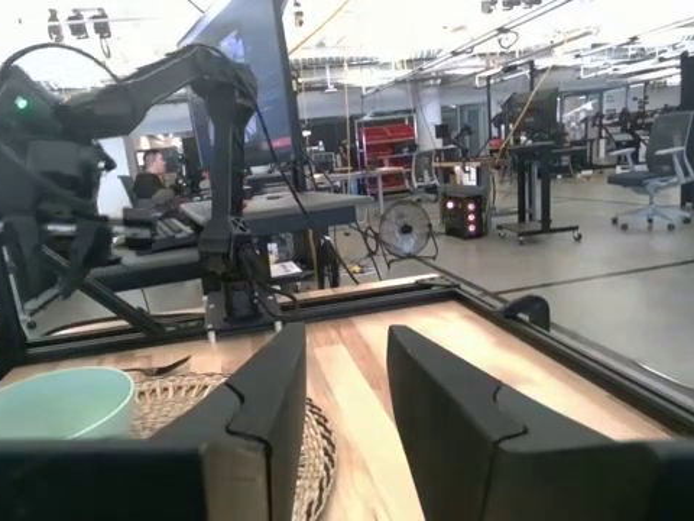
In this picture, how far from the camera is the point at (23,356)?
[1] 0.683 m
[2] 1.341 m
1
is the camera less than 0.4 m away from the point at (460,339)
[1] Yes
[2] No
2
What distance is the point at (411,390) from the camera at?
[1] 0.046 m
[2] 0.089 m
2
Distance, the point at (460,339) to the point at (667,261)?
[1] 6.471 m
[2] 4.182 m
2
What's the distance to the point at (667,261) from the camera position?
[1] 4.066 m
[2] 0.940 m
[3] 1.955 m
1
